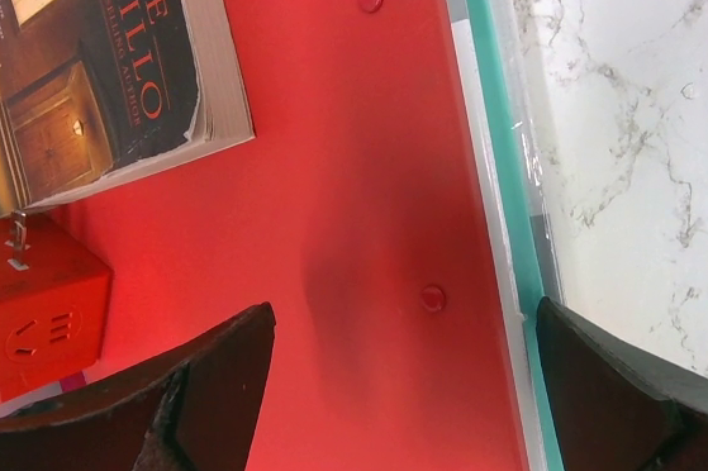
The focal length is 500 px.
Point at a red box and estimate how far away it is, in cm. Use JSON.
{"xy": [53, 303], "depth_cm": 21.5}
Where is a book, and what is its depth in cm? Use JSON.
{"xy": [120, 85], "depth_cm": 17.3}
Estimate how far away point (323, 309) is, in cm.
17.4
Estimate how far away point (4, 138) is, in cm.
21.8
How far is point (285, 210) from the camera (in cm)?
17.1
